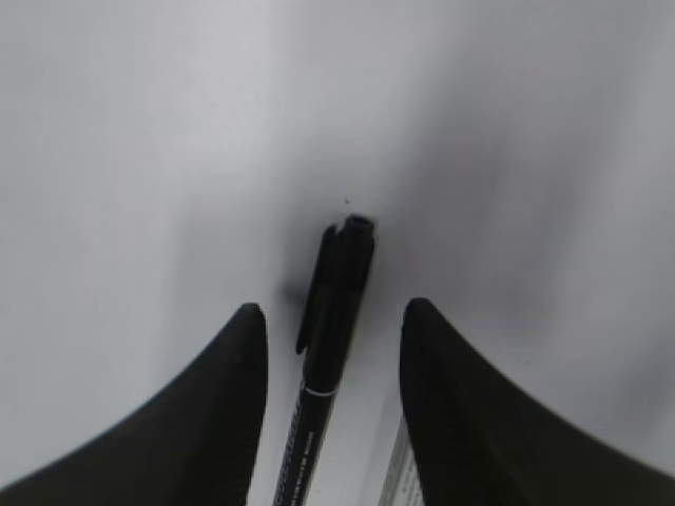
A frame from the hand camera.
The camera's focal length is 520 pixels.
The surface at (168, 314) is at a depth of 143 millimeters.
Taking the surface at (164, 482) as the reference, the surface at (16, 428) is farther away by 101 millimeters.
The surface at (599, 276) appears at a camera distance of 137 millimeters.
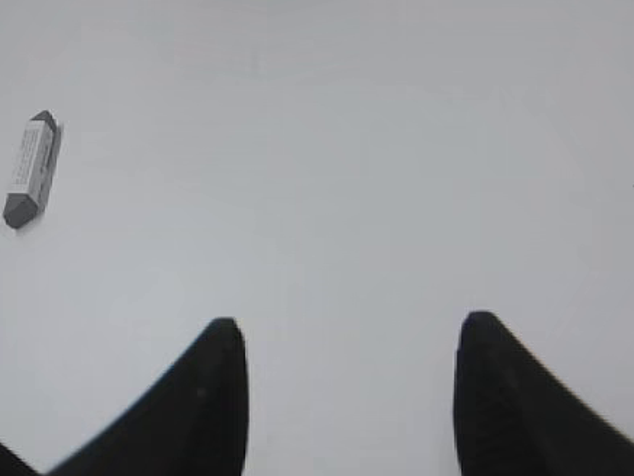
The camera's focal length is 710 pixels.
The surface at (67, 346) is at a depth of 342 millimeters.
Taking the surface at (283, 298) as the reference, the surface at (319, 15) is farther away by 81 millimeters.
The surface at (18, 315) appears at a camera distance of 349 millimeters.
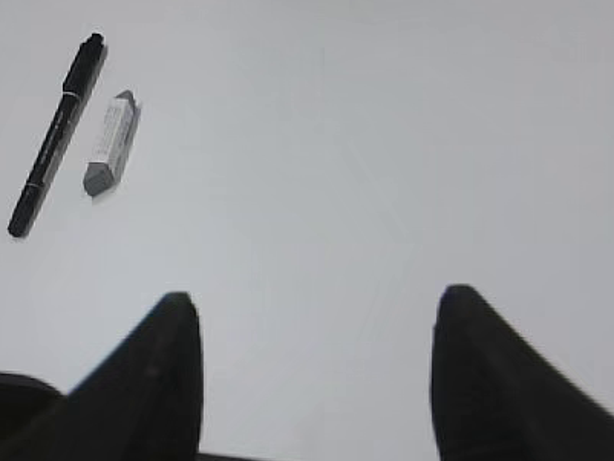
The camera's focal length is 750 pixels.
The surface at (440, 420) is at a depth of 117 millimeters.
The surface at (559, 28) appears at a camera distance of 454 millimeters.
